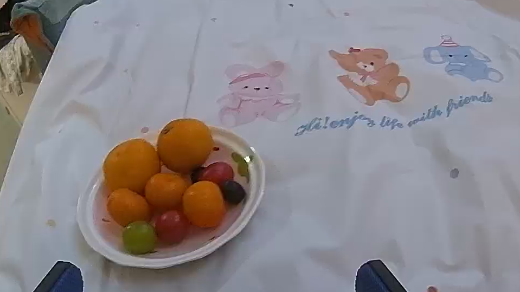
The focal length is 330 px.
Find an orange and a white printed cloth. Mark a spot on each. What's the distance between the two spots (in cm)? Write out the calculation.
Orange: pixel (128, 167), depth ≈ 33.2 cm
White printed cloth: pixel (435, 125), depth ≈ 31.7 cm
Gap in the image plane ≈ 33.9 cm
Depth gap = 33.2 - 31.7 = 1.5 cm
Straight-line distance = sqrt(gap in the image plane^2 + depth gap^2) = sqrt(33.9^2 + 1.5^2) = 33.9 cm
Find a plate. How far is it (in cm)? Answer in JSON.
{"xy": [101, 233], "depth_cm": 31.4}
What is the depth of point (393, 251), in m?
0.239
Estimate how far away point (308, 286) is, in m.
0.239
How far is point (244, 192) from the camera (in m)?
0.319
